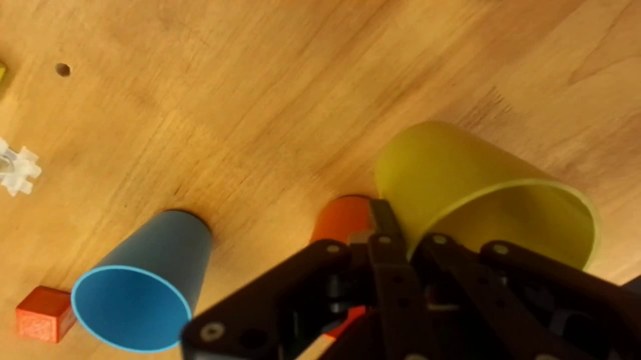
how far away is pixel x=2, y=133 from pixel x=405, y=295
Measure in cm. Answer: Approximately 32.3cm
Give me the range from the camera to pixel x=487, y=31. Measure in cm. Answer: Approximately 22.8cm
Determine whether pixel x=405, y=295 is positioned farther from the camera than pixel x=276, y=159. Answer: No
How far into the scene is pixel x=2, y=133, counting from the camera? Measure in cm. Answer: Approximately 27.4cm
whats closer to the camera pixel x=18, y=269 or pixel x=108, y=143 Answer: Pixel x=108, y=143
Judging from the image, how far is pixel x=276, y=159 from pixel x=487, y=31? Measure in cm. Answer: Approximately 16.4cm
Give me the range from the camera to pixel x=206, y=32. Measure in cm. Answer: Approximately 23.5cm
